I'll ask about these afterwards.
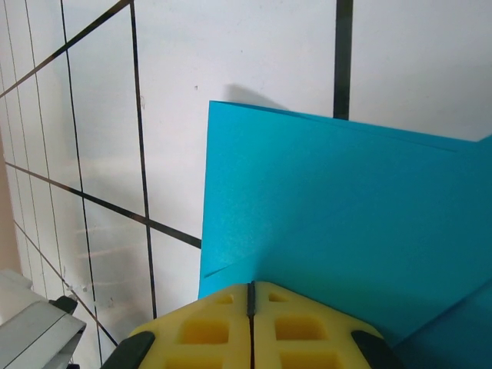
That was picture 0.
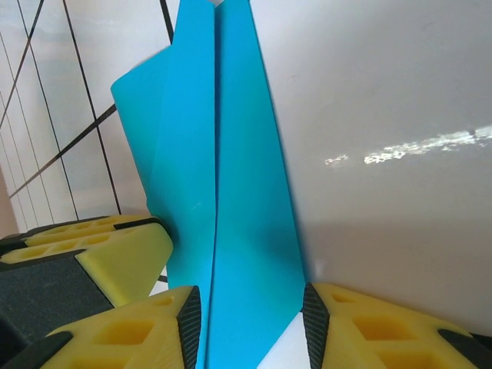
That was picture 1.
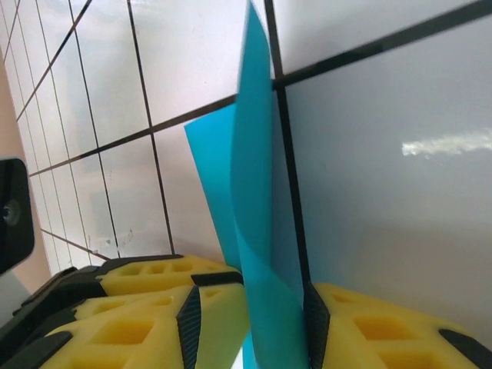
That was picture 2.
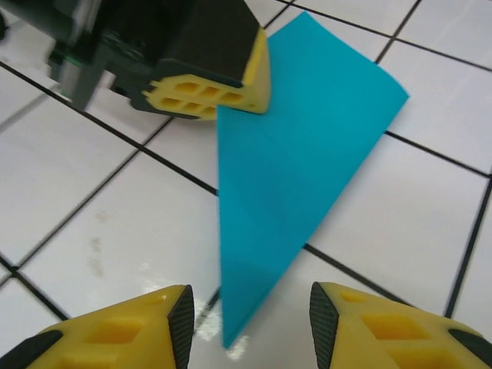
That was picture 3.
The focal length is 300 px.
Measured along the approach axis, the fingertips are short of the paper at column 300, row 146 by 10.1 centimeters.
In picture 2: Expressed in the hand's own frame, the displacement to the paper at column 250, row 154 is 0.1 centimeters to the left, 4.0 centimeters up and 2.0 centimeters forward.
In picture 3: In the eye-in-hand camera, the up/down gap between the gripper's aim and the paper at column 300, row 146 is 1.5 centimeters up.
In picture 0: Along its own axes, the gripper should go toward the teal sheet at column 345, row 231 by 2.0 centimeters to the right and 3.3 centimeters up.
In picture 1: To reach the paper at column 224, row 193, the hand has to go left.
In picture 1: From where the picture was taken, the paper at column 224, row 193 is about 11.5 centimeters away.
